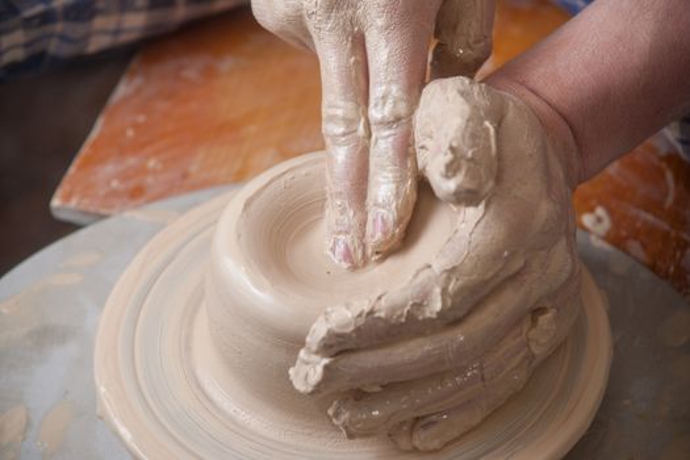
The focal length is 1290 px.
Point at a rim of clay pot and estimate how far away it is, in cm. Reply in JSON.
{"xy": [296, 251], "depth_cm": 56.6}
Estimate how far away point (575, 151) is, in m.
0.582
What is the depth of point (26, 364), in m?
0.636
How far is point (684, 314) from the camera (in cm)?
65.2
